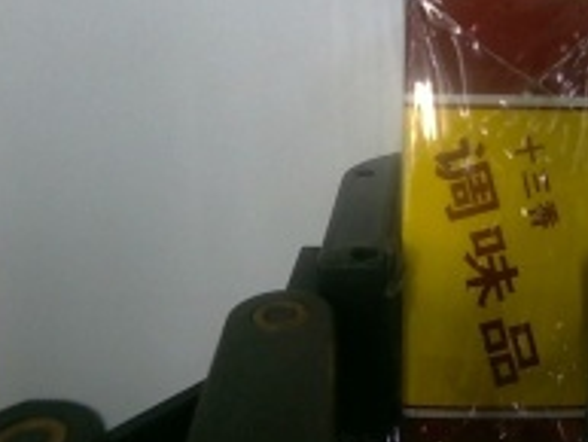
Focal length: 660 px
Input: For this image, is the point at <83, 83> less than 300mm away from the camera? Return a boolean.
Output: True
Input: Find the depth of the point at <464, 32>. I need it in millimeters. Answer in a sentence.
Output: The point at <464, 32> has a depth from the camera of 74mm.
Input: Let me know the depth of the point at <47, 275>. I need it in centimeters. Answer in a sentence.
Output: Along the camera's viewing axis, the point at <47, 275> is 22.7cm out.
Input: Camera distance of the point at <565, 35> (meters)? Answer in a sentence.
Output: The camera is separated from the point at <565, 35> by 0.071m.
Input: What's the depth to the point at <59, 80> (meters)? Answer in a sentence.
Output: The point at <59, 80> sits 0.205m from the camera.
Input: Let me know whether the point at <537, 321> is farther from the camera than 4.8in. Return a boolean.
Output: False
